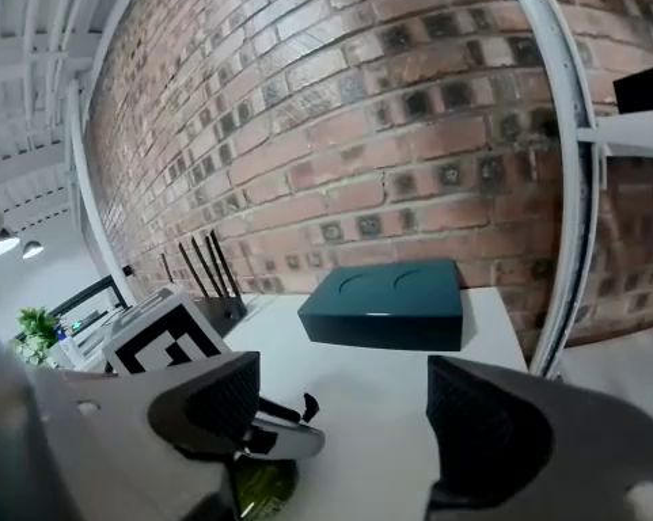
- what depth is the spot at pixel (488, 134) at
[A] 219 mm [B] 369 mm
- A
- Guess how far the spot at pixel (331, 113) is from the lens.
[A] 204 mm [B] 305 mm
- B
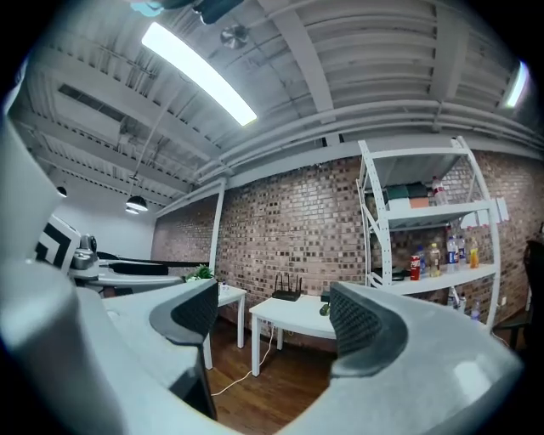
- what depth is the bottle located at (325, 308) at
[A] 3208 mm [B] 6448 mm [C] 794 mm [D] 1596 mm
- C
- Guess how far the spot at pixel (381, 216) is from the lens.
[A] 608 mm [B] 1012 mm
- A
